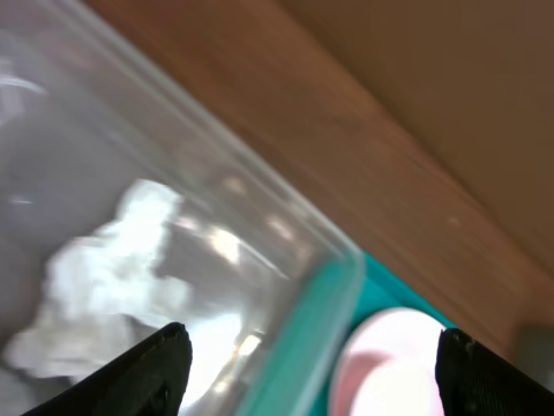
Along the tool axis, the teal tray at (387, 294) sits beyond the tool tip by 250 mm.
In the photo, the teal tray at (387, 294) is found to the right of the gripper.
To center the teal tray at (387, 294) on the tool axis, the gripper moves 77 mm right and 186 mm down.
